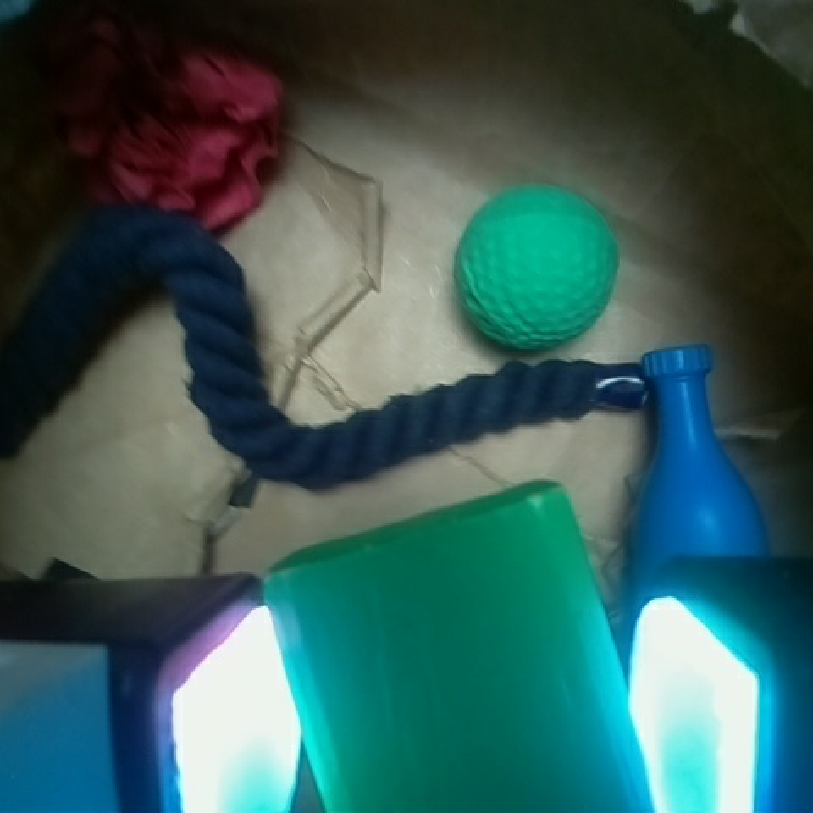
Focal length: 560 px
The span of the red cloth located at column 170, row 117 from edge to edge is 1.5 inches.
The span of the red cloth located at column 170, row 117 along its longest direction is 2.4 inches.
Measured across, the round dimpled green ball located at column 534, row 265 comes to 1.6 inches.
